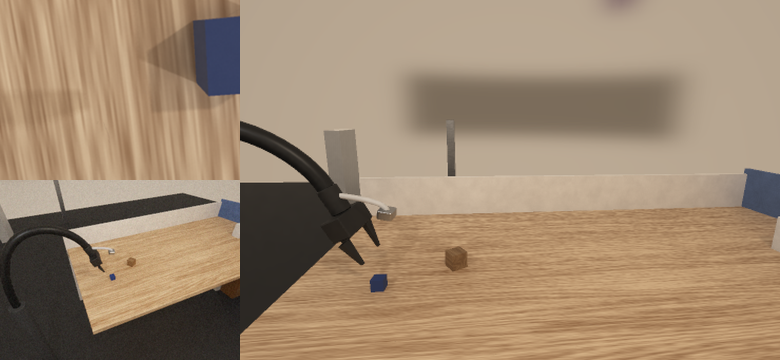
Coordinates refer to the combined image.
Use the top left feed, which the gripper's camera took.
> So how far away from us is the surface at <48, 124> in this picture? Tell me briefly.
About 18.6 centimetres from the camera.
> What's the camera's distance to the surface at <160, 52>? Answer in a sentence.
Its depth is about 17.5 centimetres.
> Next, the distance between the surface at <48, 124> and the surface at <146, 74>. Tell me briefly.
Around 6.1 centimetres, point to point.
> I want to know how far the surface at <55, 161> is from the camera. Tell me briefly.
Around 19.0 centimetres.
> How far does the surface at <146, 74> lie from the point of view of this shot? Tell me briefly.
About 17.7 centimetres from the camera.
